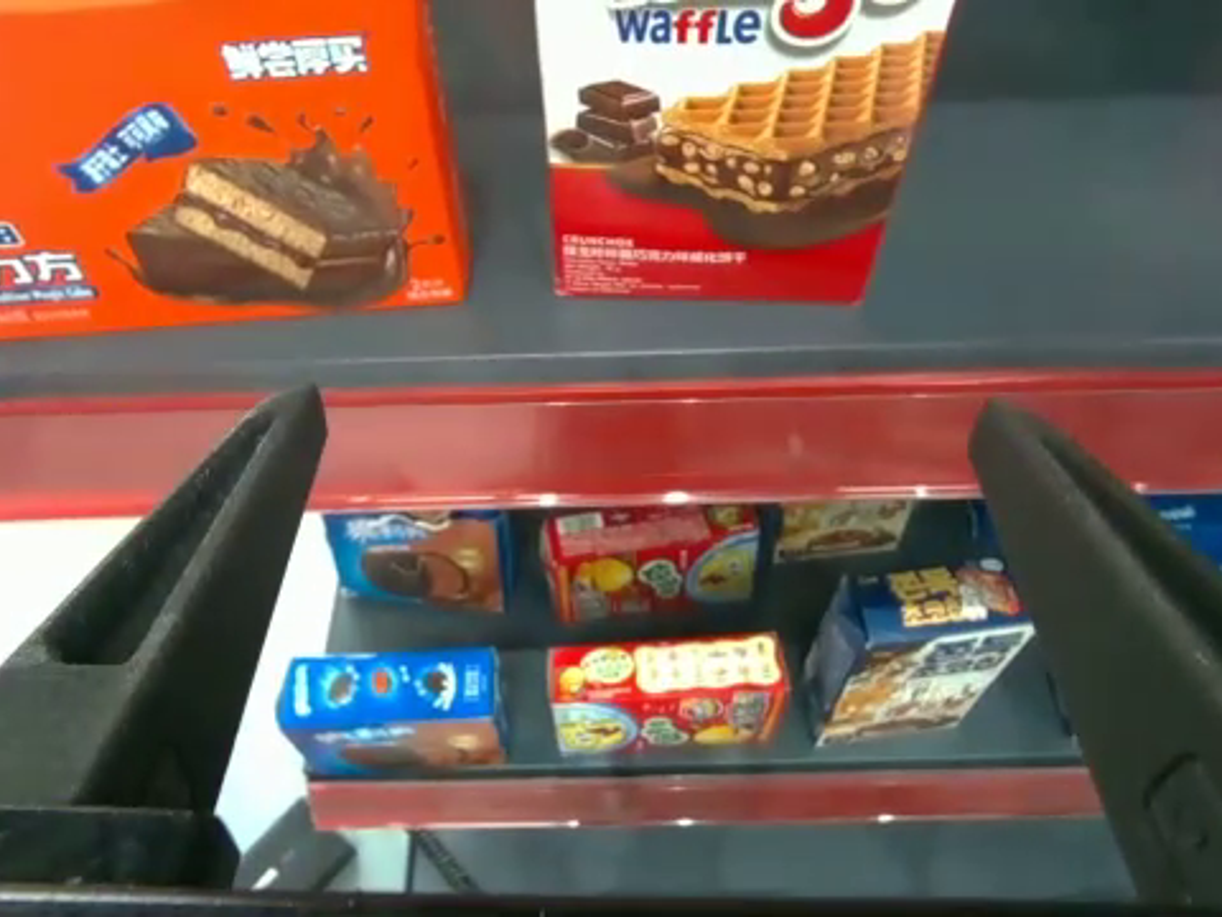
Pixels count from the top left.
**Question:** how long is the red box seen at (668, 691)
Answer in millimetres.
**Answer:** I'd say 143 mm.

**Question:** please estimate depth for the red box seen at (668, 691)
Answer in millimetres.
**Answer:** 511 mm or so.

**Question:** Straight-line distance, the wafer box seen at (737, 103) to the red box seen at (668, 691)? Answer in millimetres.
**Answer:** I get 380 mm.

